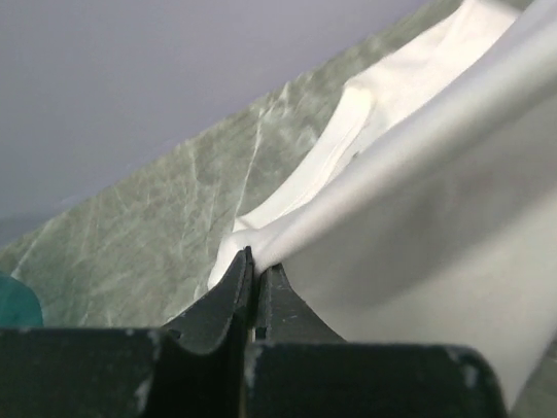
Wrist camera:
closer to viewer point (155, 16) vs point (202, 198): Point (155, 16)
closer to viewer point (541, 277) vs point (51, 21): Point (541, 277)
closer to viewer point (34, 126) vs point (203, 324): Point (203, 324)
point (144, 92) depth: 33.6 cm
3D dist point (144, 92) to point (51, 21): 8.3 cm
